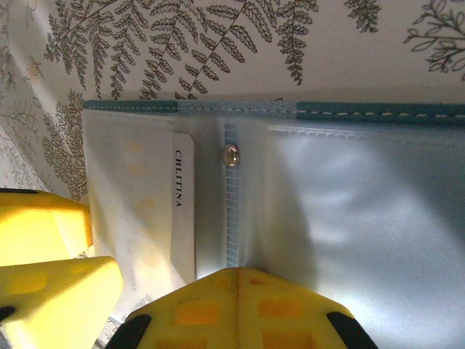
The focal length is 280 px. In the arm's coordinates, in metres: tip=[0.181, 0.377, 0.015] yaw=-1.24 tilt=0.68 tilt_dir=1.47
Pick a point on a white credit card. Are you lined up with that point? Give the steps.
White credit card: at (183, 236)
Spot straight below the gripper: (238, 282)
Offset right in the image ≈ -0.021 m
Offset up in the image ≈ 0.012 m
Image right, in the arm's axes = (cos(yaw), sin(yaw)) = (cos(-1.24), sin(-1.24)) = (0.325, -0.946)
Image up, in the arm's axes = (-sin(yaw), cos(yaw)) = (0.946, 0.325)
Move = offset right * image right + offset up * image up = -0.021 * (0.325, -0.946) + 0.012 * (0.946, 0.325) = (0.005, 0.024) m
Target = tip + move = (0.181, 0.377) + (0.005, 0.024) = (0.186, 0.401) m
Length of the move = sqrt(0.005^2 + 0.024^2) = 0.025 m
Lined up (within 0.02 m)? 0.025 >= 0.02, so no
